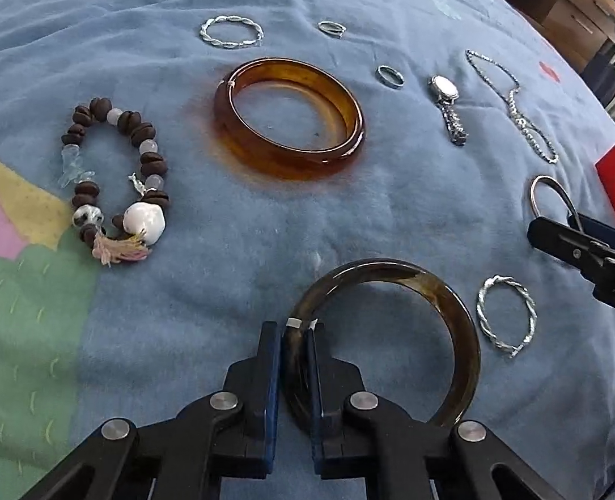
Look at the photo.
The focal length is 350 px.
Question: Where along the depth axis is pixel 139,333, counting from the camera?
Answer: I'd say 10.3 centimetres.

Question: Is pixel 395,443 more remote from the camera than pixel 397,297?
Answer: no

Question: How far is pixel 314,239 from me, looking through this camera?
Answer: Depth: 13.7 centimetres.

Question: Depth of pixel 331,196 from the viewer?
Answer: That's 14.8 centimetres.

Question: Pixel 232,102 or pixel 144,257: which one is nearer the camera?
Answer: Pixel 144,257 is closest.

